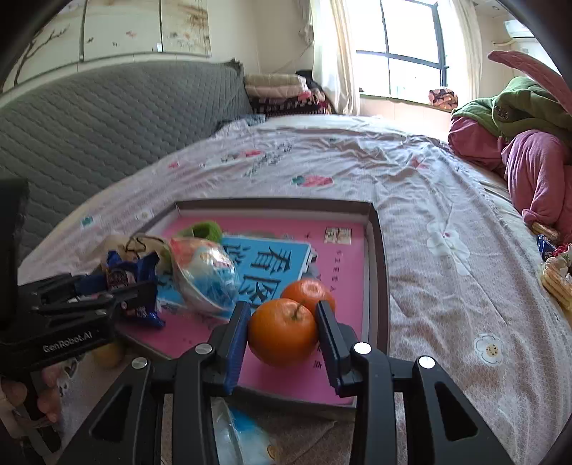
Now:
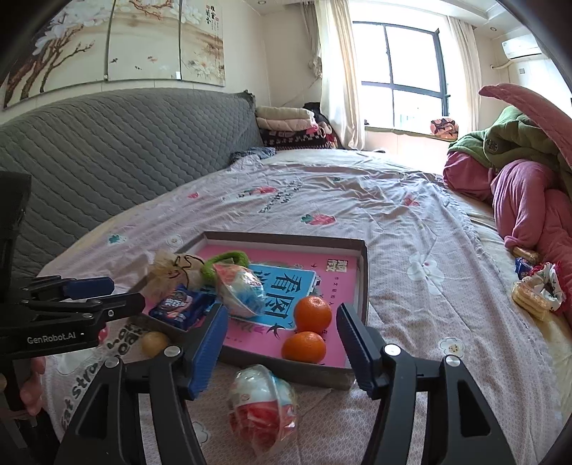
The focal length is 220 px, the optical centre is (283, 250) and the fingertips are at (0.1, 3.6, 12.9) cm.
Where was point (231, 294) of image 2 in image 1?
[187, 282]
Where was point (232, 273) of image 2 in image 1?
[190, 251]
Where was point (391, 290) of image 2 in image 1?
[411, 269]
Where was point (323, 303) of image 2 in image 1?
[320, 290]
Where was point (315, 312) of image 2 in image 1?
[308, 306]
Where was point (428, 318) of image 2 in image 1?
[461, 308]
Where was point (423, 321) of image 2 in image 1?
[456, 313]
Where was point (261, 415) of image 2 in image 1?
out of view
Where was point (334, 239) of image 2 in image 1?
[333, 201]
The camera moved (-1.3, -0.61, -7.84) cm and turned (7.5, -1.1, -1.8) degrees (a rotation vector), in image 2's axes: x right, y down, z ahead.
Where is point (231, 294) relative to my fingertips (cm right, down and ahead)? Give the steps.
Match in image 1: (187, 282)
Lens distortion: too large to triangulate
Estimated depth ≈ 22.2 cm
Right of the camera ≈ -5.5 cm
Down from the camera ≈ 4.6 cm
From the fingertips = (right, down, depth) − fingertips = (-5.5, 4.6, 22.2) − (0.1, 3.6, 12.9) = (-5.6, 1.0, 9.3) cm
Between the fingers? no
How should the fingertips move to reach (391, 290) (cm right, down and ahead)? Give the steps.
Match in image 1: (411, 269)
Lens distortion: too large to triangulate
Estimated depth ≈ 26.3 cm
Right of the camera ≈ 14.2 cm
Down from the camera ≈ 5.4 cm
From the fingertips = (right, down, depth) − fingertips = (14.2, 5.4, 26.3) − (0.1, 3.6, 12.9) = (14.1, 1.8, 13.4) cm
Between the fingers? no
